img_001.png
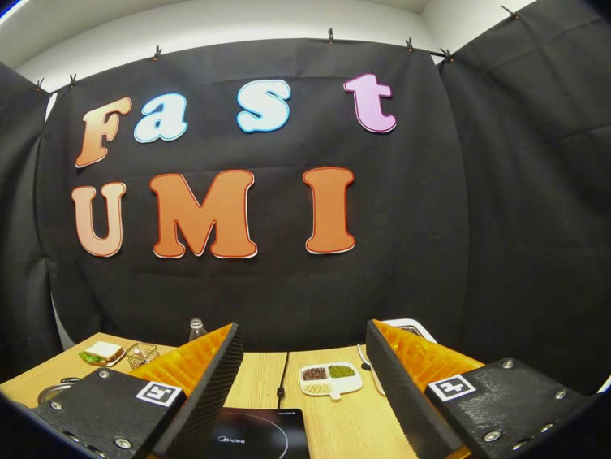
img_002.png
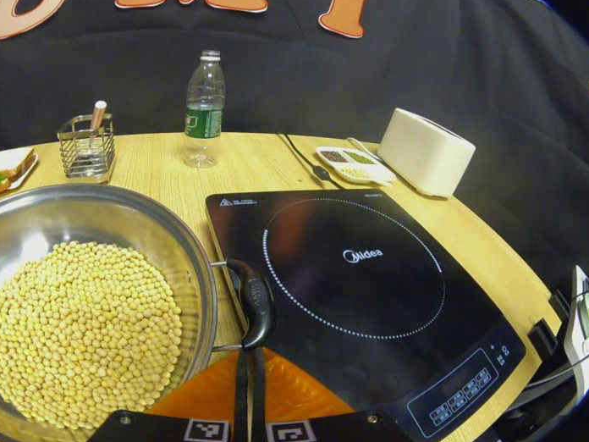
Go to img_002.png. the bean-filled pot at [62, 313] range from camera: 15 centimeters.
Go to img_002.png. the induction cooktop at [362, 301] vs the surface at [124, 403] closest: The surface at [124, 403].
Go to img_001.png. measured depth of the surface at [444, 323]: 88 centimeters.
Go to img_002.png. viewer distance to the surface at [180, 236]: 20 centimeters.
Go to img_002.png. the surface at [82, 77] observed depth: 41 centimeters.
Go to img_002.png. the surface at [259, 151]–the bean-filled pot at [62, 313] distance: 49 centimeters.
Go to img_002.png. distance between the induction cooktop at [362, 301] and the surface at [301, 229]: 10 centimeters.
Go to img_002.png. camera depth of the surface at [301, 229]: 27 centimeters.
